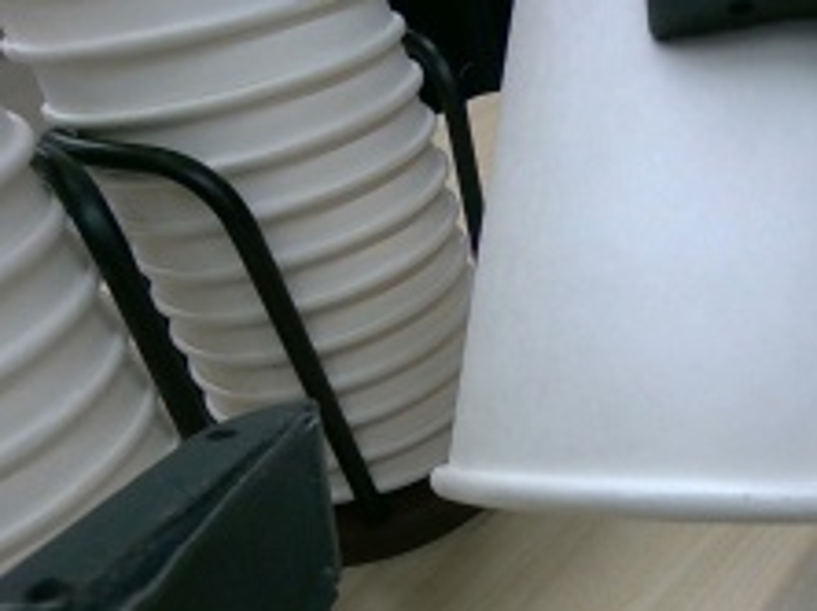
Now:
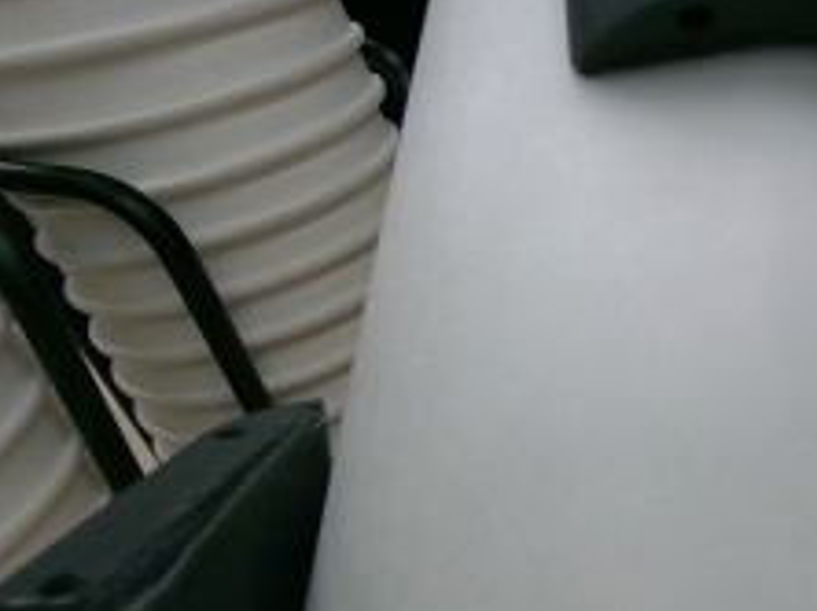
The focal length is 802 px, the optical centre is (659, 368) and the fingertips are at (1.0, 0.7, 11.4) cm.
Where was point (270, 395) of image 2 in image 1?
[318, 356]
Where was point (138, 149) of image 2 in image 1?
[206, 129]
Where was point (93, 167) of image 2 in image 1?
[166, 145]
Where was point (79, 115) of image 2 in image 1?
[154, 99]
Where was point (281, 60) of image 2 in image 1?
[334, 50]
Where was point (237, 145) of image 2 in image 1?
[294, 127]
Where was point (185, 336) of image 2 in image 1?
[242, 301]
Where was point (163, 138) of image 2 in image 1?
[229, 120]
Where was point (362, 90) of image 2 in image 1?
[403, 77]
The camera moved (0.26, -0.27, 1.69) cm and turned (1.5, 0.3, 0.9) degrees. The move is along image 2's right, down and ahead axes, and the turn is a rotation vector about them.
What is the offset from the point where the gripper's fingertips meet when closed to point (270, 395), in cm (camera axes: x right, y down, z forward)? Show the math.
Same point in image 1: (318, 356)
Lens distortion: small
Without the rotation = (318, 356) rotated by (-1.5, -0.3, -0.9) degrees = (313, 382)
Disparity in x = 313 - 270 = 43 px
Pixels from centre = 313 - 659 = -346 px
Depth = (focal length * move right - pixels from centre * move ahead) / disparity = (802 * 0.26 - (-346) * 1.69) / 43 = (208.52 - (-584.74)) / 43 = 793.26 / 43 = 18.4 cm
Right of the camera = (x - centre x) * depth / focal length = (270 - 659) * 18.4 / 802 = -8.9 cm
Down from the camera = (y - centre y) * depth / focal length = (395 - 368) * 18.4 / 802 = 0.6 cm
From the fingertips = (right, down, depth) - fingertips = (-8.9, 0.6, 18.4) - (1.0, 0.7, 11.4) = (-9.9, -0.1, 7.0) cm
Is that point where the fingertips would close? no
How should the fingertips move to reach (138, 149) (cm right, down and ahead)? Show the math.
Same point in image 1: (206, 129)
Lens distortion: small
Without the rotation = (206, 129) rotated by (-1.5, -0.3, -0.9) degrees = (200, 158)
Disparity in x = 200 - 138 = 62 px
Pixels from centre = 200 - 659 = -459 px
Depth = (focal length * move right - pixels from centre * move ahead) / disparity = (802 * 0.26 - (-459) * 1.69) / 62 = (208.52 - (-775.71)) / 62 = 984.23 / 62 = 15.9 cm
Right of the camera: about -10.5 cm
Down from the camera: about -4.4 cm
From the fingertips = (right, down, depth) - fingertips = (-10.5, -4.4, 15.9) - (1.0, 0.7, 11.4) = (-11.5, -5.1, 4.5) cm
Is that point where the fingertips would close? no
